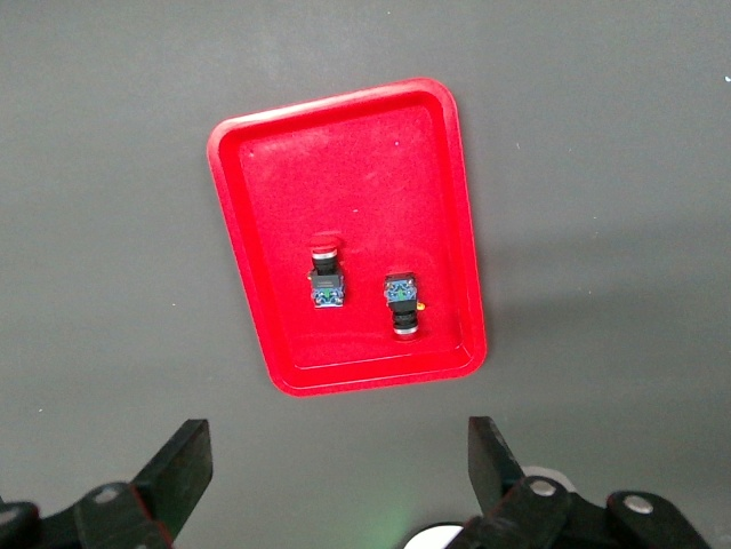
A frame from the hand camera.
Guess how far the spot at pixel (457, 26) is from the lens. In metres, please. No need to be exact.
That's 0.44 m.
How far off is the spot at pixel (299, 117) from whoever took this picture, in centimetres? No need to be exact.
The depth is 47 cm.
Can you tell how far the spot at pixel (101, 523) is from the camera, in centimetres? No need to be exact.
Around 9 cm.
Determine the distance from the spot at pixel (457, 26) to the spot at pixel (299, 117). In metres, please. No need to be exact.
Straight line: 0.18 m.
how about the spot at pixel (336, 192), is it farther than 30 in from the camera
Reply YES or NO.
NO
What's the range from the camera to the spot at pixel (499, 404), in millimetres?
It's 555 mm away.
